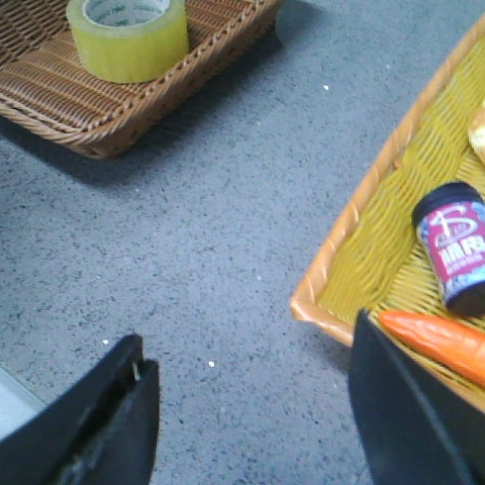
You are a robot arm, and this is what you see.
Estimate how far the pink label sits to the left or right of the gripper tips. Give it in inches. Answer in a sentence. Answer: That's 5.2 inches to the right.
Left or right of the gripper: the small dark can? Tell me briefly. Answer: Right for the small dark can.
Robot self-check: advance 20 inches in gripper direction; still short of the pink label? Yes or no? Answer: no
